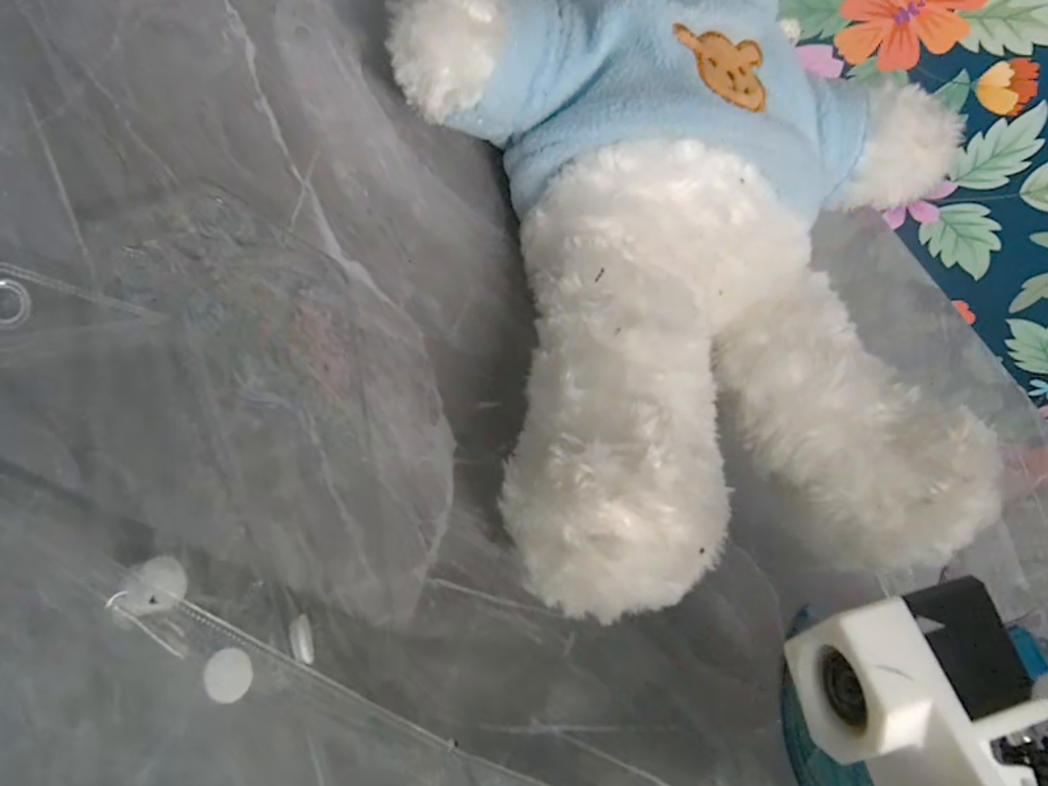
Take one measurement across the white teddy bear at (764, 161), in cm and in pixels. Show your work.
Physical span ≈ 17.0 cm
Edge pixels: (521, 221), (952, 115)
Span in the image = √((952 - 521)² + (221 - 115)²) = 444 px
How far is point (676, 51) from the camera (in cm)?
28.6
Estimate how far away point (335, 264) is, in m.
0.283
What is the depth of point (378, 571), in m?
0.270
